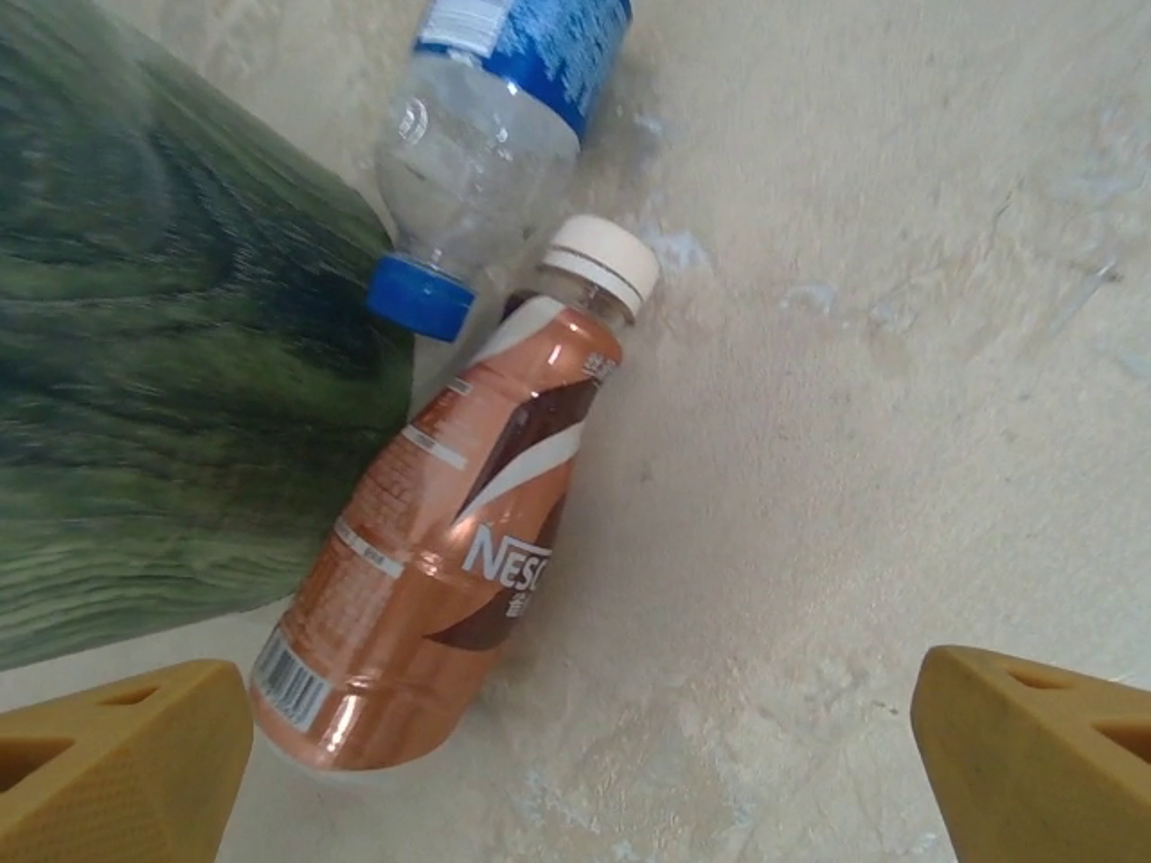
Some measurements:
Assess: is the blue cap near [425, 301] too wide for a finger spread of 3.8 cm?
1. Yes
2. No
-> 2. No
What 3D move in camera directions (left/right, up/down, forward/back) takes the white cap near [594, 250] to the position of the blue cap near [425, 301]?
1. 4.8 cm left, then 1.2 cm down, then 0.9 cm forward
2. 4.8 cm right, then 1.2 cm down, then 0.9 cm forward
-> 1. 4.8 cm left, then 1.2 cm down, then 0.9 cm forward
